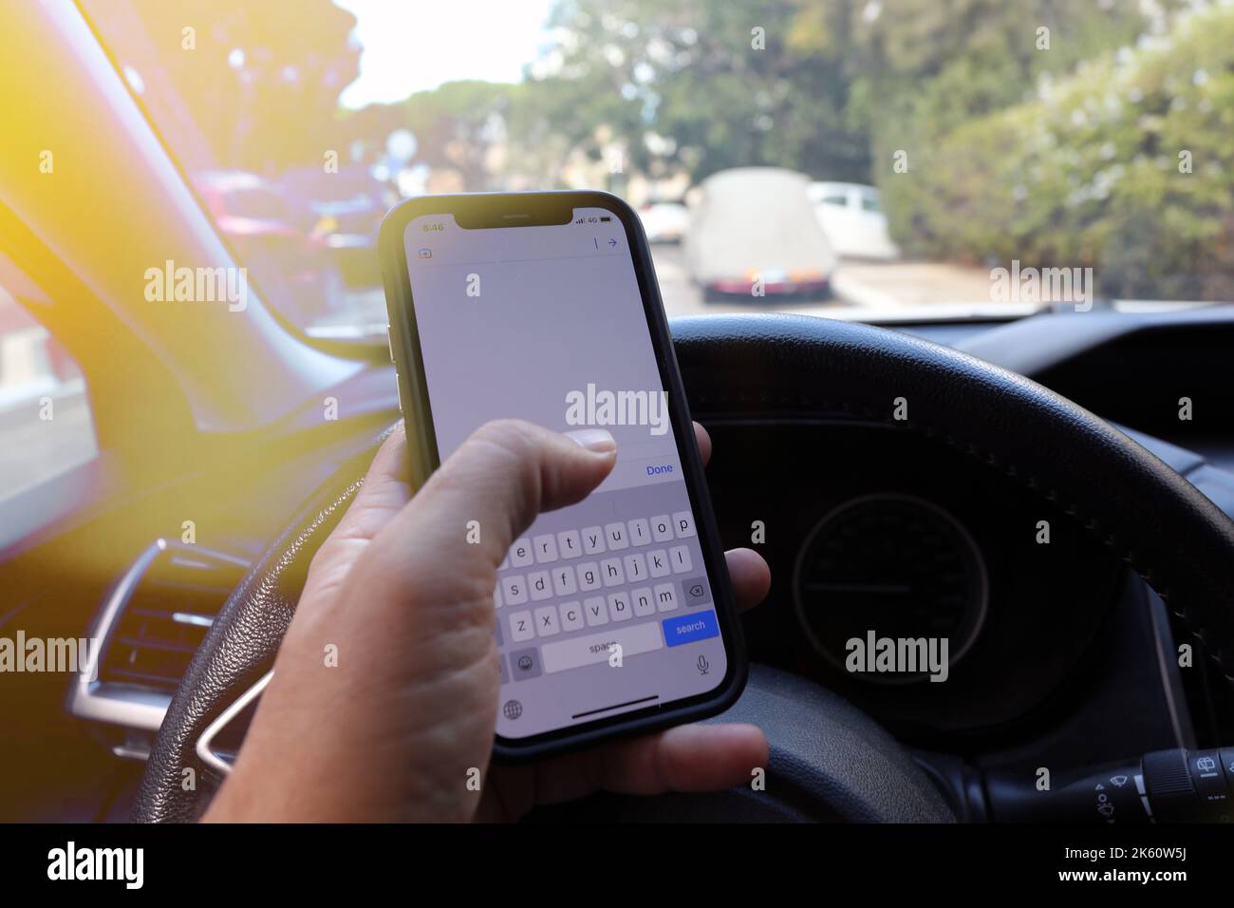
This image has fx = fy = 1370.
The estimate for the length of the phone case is sixteen centimetres.
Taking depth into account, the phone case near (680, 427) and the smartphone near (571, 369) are four centimetres apart.
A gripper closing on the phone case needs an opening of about eight centimetres.
